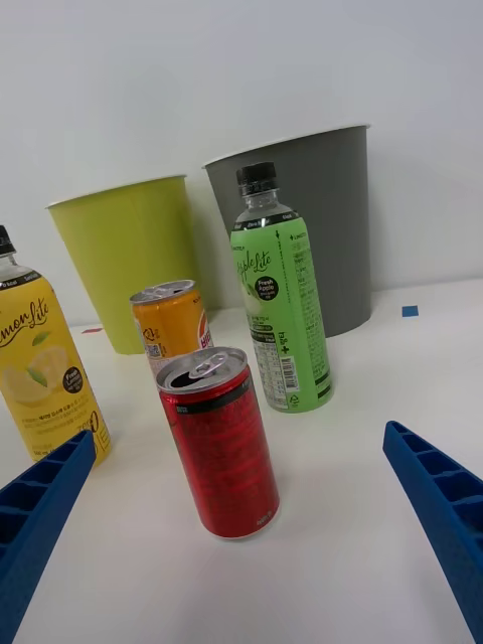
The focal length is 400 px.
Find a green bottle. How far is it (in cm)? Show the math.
Position in the image: (281, 307)
Opposite edges: (255, 163), (300, 412)
Span in pixels = sqrt((300 - 255)**2 + (412 - 163)**2) = 253 px
True span ~ 20.7 cm
Distance = focal length * true span / span in pixels = 400 * 20.7 / 253 = 32.7 cm
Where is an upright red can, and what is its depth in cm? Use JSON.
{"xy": [219, 442], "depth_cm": 20.8}
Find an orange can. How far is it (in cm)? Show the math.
Position in the image: (174, 322)
Opposite edges: (140, 335), (205, 312)
Span in pixels = sqrt((205 - 140)**2 + (335 - 312)**2) = 69 px
True span ~ 5.1 cm
Distance = focal length * true span / span in pixels = 400 * 5.1 / 69 = 29.6 cm
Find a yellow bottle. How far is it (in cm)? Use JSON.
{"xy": [41, 366], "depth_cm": 29.5}
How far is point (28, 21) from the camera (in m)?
0.596
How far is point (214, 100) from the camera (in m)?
0.569
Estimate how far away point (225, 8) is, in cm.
52.0
